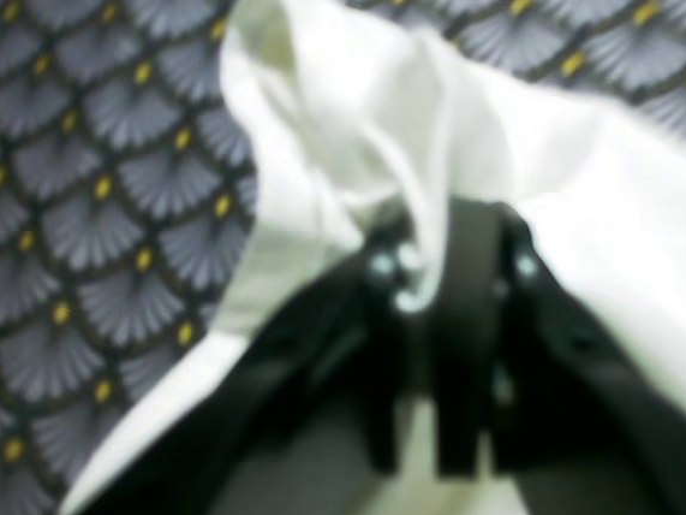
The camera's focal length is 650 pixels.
Which is the more faraway one, the spot at pixel (x=95, y=247) or the spot at pixel (x=602, y=179)?
A: the spot at pixel (x=95, y=247)
B: the spot at pixel (x=602, y=179)
A
From the camera's point of view, how much farther is the spot at pixel (x=81, y=104) than the spot at pixel (x=588, y=262)?
A: 6.8 cm
B: 2.1 cm
C: 3.8 cm
D: 12.3 cm
A
Taking depth into account, what's the distance between the spot at pixel (x=95, y=247) and the spot at pixel (x=511, y=31)?
A: 14.5 cm
B: 31.0 cm
A
Range to the spot at pixel (x=17, y=120)?
A: 23.3 cm
B: 48.1 cm
A
Please report the distance between the lens and the spot at pixel (x=145, y=175).
A: 37.9 cm
B: 21.6 cm
C: 66.6 cm
D: 116.9 cm
B
